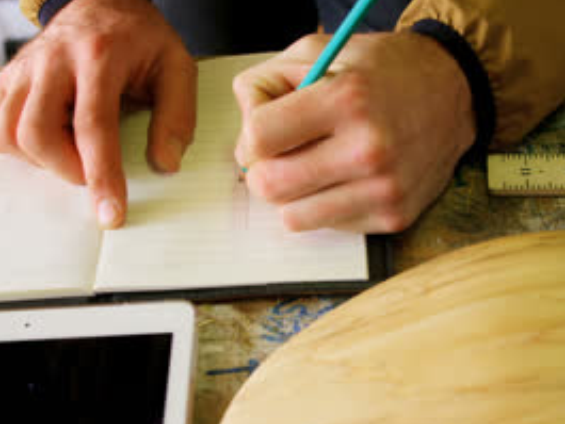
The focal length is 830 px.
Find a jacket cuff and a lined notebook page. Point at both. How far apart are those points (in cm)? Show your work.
Jacket cuff: pixel (472, 79), depth ≈ 45.8 cm
Lined notebook page: pixel (212, 214), depth ≈ 43.4 cm
Offset across the image ≈ 15.7 cm
Depth offset = 45.8 - 43.4 = 2.4 cm
Total distance = √(offset across the image² + depth offset²) = √(15.7² + 2.4²) = 15.9 cm
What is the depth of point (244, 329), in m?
0.413
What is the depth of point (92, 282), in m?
0.409
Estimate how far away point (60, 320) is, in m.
0.382
